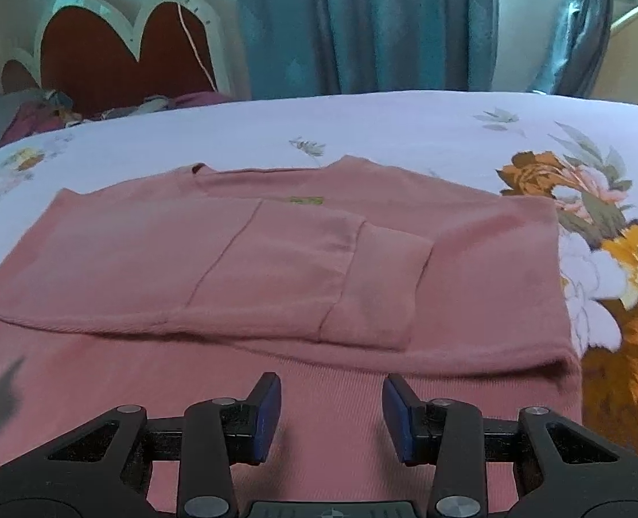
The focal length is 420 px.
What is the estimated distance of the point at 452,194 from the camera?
350 mm

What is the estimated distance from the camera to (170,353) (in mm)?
249

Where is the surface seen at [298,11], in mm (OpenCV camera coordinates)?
(-70, -792, 1199)

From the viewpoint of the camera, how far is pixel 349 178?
14.98 inches

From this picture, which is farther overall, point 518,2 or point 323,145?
point 518,2

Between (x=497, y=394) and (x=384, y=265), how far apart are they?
0.385ft

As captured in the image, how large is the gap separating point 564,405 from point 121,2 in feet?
6.155

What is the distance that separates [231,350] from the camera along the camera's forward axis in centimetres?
24.6

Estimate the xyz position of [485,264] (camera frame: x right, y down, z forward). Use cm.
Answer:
(11.4, 0.3, 27.6)

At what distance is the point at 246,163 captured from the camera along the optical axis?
1.498ft

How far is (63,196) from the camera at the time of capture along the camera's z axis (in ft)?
1.424

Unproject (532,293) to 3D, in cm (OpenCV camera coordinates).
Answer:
(13.5, 2.1, 24.6)

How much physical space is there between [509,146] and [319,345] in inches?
12.46

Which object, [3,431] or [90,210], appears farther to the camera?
[90,210]

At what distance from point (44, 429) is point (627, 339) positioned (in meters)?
0.367

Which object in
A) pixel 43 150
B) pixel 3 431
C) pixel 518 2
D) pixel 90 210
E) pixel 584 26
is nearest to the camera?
pixel 3 431

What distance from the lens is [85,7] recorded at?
1.355m

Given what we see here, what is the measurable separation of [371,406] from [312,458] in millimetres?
40

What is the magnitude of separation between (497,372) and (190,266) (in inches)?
8.69

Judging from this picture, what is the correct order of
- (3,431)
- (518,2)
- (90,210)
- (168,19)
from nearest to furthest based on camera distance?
(3,431)
(90,210)
(518,2)
(168,19)

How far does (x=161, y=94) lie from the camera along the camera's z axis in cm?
152.6

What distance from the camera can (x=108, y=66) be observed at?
149.9 centimetres

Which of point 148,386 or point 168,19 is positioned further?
point 168,19
